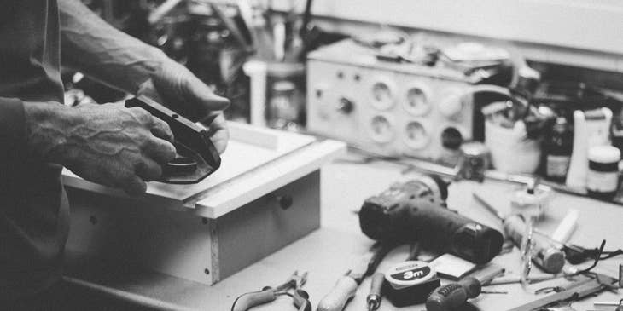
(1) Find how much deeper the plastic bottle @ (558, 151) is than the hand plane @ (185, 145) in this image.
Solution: Around 1.1 feet
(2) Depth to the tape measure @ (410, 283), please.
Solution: Around 5.0 feet
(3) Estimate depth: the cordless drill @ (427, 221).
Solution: Around 5.4 feet
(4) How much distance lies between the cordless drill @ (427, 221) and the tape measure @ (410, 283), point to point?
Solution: Around 0.5 feet
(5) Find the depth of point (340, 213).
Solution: Around 5.9 feet
